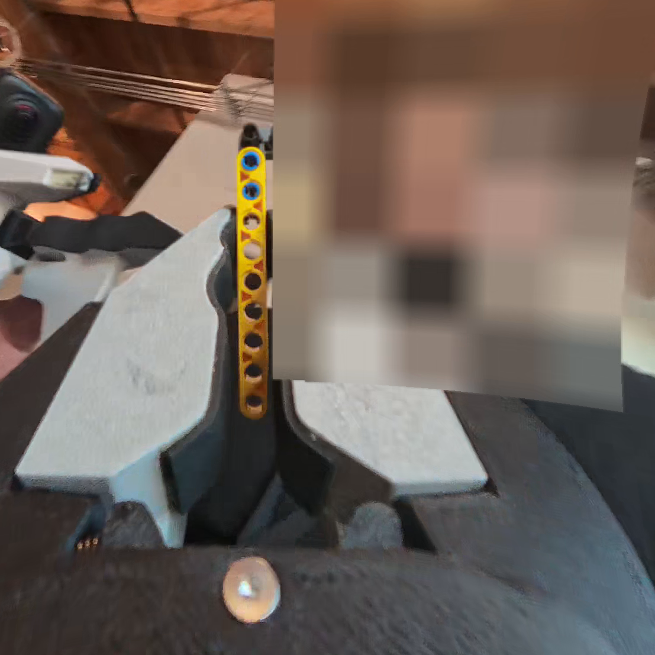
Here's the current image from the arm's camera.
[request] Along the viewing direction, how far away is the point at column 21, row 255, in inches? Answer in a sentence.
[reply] Looking through the camera, the point at column 21, row 255 is about 8.0 in away.
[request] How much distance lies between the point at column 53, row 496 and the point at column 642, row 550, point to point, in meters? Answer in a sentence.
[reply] The point at column 642, row 550 lies at a distance from the point at column 53, row 496 of about 0.292 m.
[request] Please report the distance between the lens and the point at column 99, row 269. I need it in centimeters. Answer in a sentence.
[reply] In camera coordinates, the point at column 99, row 269 has a depth of 18.3 cm.
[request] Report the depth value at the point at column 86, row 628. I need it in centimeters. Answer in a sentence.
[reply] Measured from the camera, the point at column 86, row 628 is 4.9 cm away.
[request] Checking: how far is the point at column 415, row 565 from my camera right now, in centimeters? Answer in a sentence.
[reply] The point at column 415, row 565 is at a depth of 5.8 cm.
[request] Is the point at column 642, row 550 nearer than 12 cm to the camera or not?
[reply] No
